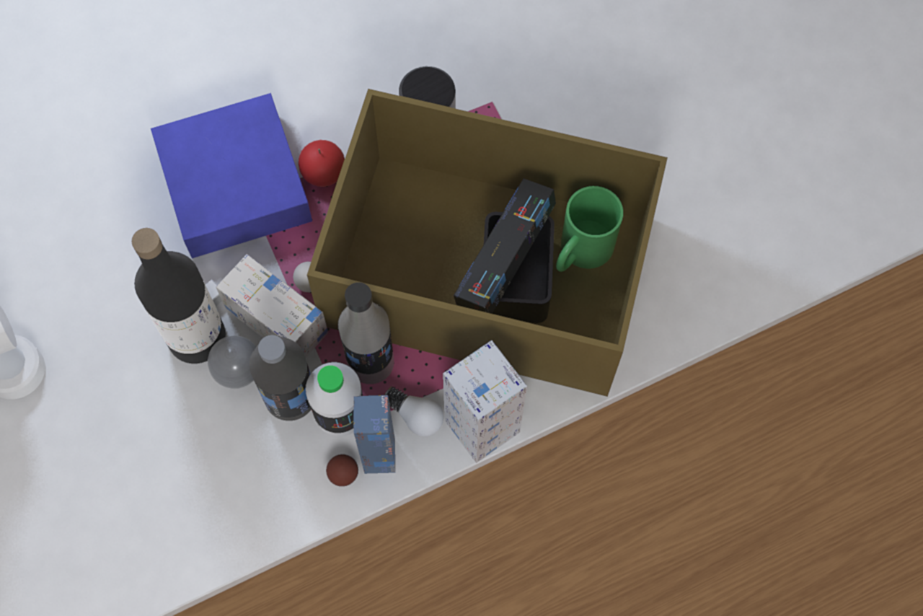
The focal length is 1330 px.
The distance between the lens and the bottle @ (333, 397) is 1.56 metres.
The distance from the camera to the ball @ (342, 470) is 1.61 metres.
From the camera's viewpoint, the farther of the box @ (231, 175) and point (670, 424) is point (670, 424).
